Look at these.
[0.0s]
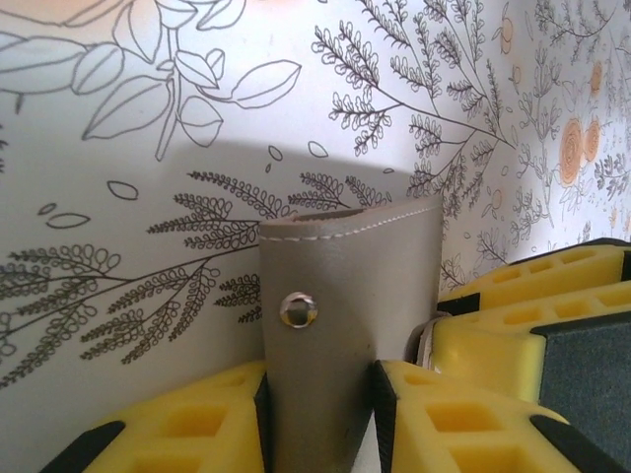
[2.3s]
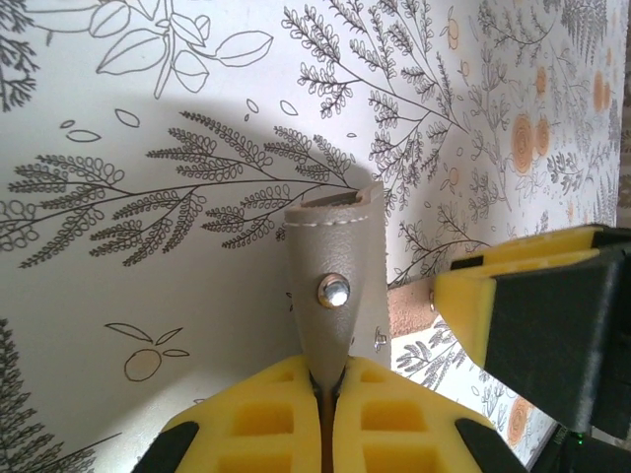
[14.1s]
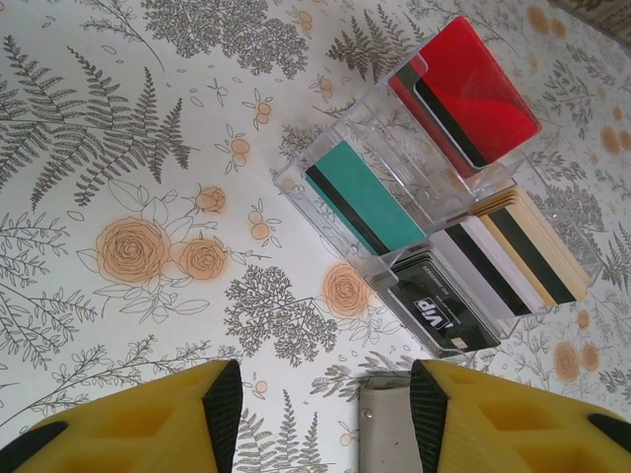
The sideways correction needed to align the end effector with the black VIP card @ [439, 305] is 8.4 cm right.
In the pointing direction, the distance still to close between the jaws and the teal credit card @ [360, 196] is 18.2 cm.
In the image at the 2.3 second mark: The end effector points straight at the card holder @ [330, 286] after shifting 0.0 cm right and 3.2 cm up.
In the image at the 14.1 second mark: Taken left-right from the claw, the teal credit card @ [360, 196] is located 2.6 cm right.
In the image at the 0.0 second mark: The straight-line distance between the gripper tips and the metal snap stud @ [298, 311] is 3.1 cm.
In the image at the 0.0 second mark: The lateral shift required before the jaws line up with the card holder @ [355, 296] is 0.6 cm right.
